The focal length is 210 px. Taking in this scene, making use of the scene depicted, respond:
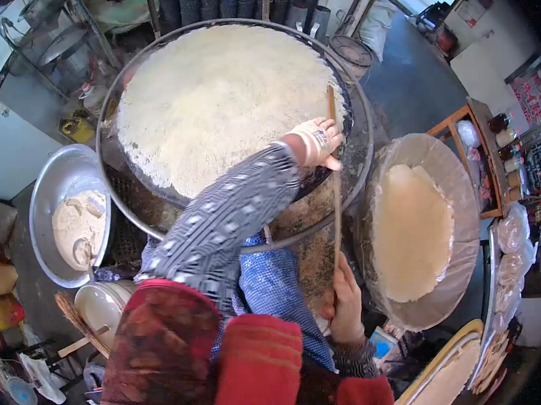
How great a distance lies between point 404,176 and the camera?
2.406 feet

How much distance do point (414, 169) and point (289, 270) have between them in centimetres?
71.5

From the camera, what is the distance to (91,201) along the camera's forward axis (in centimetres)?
62.4

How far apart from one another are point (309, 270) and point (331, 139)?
70.0cm

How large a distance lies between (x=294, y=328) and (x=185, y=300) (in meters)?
0.193

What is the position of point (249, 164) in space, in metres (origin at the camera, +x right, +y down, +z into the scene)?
(-0.028, -0.050, 0.274)

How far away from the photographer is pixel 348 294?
1.078ft

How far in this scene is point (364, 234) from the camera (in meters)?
0.580

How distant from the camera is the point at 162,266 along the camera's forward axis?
16.5 centimetres

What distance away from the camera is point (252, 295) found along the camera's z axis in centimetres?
45.9

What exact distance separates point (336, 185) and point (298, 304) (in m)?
0.707

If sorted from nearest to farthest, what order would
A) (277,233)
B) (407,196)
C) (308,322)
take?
(308,322), (407,196), (277,233)

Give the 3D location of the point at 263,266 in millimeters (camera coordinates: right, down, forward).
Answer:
(-15, 150, 473)

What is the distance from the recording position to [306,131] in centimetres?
36.8

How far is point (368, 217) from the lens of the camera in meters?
0.563

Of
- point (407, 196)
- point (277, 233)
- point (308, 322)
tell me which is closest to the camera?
point (308, 322)

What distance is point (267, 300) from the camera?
438 mm

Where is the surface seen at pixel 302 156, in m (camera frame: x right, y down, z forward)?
(0.054, -0.075, 0.338)

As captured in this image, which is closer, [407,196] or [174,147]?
[174,147]

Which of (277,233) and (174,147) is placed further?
(277,233)

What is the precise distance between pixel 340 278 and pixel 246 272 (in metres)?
0.231

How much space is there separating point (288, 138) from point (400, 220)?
656 millimetres
